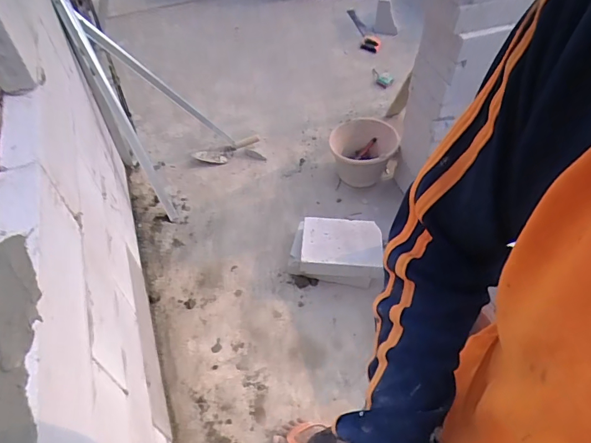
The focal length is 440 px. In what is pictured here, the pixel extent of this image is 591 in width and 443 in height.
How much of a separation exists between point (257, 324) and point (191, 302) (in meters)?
0.27

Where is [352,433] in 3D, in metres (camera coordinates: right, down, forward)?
(0.047, 0.173, 0.357)

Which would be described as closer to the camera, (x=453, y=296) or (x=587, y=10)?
(x=587, y=10)

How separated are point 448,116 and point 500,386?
1.39m

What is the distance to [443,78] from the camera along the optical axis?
1.41 meters

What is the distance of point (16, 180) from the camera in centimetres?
78.9

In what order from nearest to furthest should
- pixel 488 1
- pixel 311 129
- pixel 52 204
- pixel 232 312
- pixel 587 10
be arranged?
pixel 587 10, pixel 52 204, pixel 488 1, pixel 232 312, pixel 311 129

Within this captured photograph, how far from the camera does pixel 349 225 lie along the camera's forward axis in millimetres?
1671

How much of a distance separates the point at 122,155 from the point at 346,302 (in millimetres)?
1195

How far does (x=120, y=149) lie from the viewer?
76.39 inches

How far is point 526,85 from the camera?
0.24 metres

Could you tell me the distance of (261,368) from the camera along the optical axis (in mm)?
1466

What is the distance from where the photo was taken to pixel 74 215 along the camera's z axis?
0.97m

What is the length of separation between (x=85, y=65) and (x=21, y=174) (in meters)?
1.01

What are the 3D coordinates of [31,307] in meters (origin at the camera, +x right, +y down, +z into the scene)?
(-0.377, 0.122, 0.626)

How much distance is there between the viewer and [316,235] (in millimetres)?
1602

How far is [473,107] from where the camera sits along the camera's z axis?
302mm

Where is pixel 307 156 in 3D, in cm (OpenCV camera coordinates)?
(6.4, -33.6, 225.9)

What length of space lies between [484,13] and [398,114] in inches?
45.97

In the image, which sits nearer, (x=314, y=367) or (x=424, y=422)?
(x=424, y=422)

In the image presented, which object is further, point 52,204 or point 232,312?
point 232,312

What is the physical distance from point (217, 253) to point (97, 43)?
0.92 m

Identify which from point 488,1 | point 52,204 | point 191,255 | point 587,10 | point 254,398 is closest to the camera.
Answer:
point 587,10
